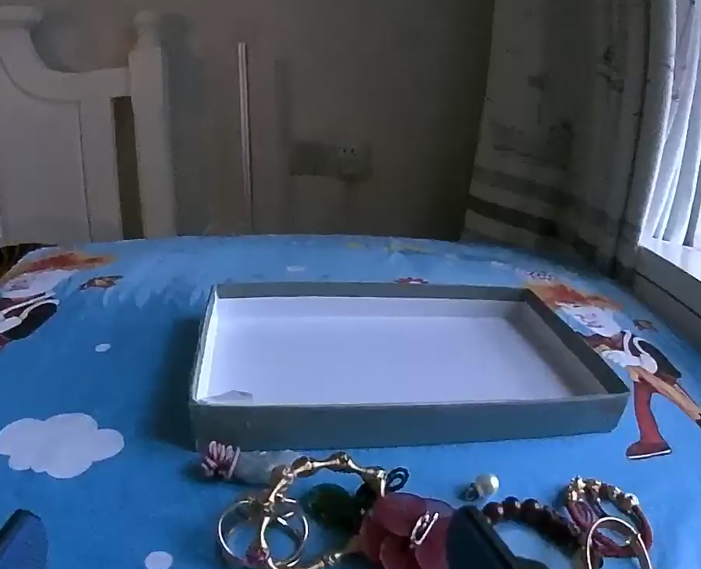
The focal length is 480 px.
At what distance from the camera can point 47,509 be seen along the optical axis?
190 mm

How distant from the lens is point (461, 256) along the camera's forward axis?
635 millimetres

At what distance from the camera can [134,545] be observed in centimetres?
18.2

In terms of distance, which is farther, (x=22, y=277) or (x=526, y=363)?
(x=22, y=277)

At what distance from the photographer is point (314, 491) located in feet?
0.751

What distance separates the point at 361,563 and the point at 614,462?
0.194 metres

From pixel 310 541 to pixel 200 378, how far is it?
12.4 cm

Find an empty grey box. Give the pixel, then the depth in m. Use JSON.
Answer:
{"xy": [405, 405], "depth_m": 0.258}

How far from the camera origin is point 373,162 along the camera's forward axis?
110.0 cm

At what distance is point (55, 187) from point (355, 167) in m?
0.697

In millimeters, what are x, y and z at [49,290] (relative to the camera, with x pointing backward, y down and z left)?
(-438, -5, 312)

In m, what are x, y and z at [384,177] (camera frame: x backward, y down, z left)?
(-1.116, -0.250, -0.086)

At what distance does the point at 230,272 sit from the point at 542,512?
395mm

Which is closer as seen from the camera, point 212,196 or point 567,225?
point 567,225

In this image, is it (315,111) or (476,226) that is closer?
(476,226)

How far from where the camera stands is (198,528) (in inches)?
7.81

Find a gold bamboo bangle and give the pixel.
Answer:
[312, 483]

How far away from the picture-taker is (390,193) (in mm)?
1130

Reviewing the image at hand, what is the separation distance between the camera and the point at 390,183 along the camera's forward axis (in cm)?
112.2
